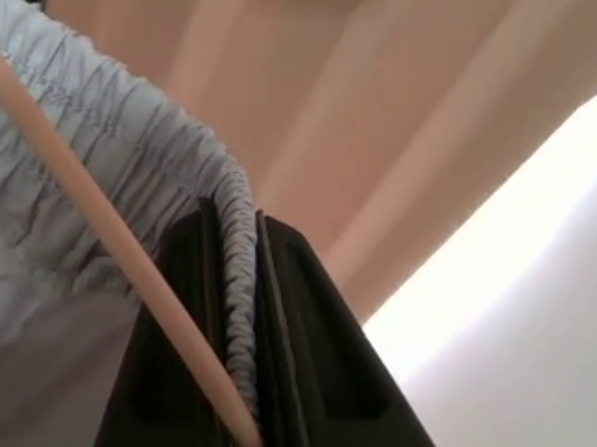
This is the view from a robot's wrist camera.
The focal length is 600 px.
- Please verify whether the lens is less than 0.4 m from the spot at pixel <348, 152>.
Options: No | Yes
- No
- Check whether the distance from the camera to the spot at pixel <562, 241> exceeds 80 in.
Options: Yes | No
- No
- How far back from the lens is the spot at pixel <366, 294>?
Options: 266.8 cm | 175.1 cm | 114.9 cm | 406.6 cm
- 114.9 cm
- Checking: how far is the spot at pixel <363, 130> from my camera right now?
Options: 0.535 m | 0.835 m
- 0.835 m
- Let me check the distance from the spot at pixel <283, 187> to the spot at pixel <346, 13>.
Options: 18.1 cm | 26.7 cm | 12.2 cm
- 26.7 cm
